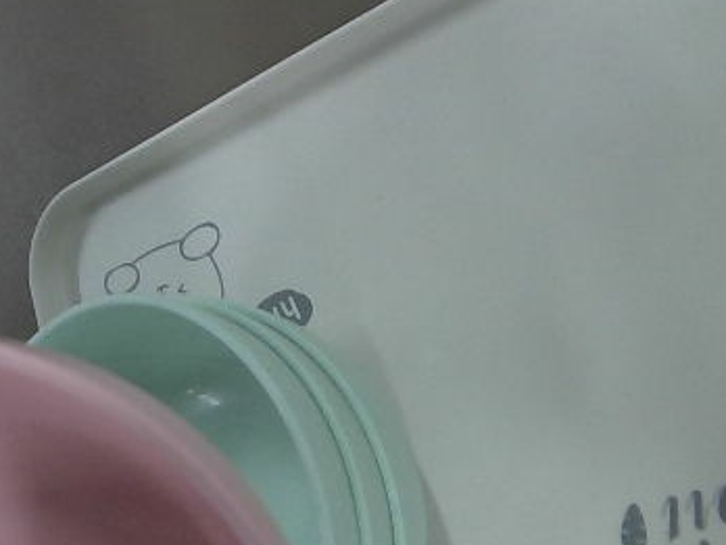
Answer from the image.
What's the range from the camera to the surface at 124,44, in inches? Around 15.0 inches.
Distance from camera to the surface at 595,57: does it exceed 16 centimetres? Yes.
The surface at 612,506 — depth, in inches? The depth is 11.3 inches.
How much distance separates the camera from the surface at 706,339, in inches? I'd say 10.9 inches.
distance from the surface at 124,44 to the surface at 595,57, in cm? Approximately 19.0 centimetres.
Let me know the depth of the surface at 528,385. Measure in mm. That's 298 millimetres.
